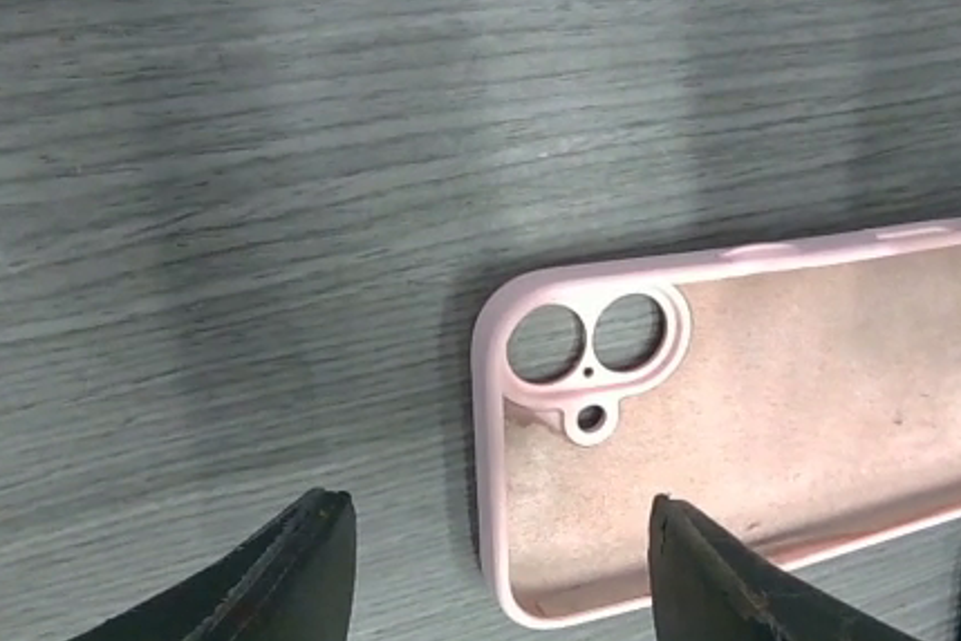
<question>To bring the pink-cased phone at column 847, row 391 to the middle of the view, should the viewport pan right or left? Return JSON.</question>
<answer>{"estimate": "right"}</answer>
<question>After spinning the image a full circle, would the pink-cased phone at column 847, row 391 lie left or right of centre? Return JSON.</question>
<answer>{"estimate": "right"}</answer>
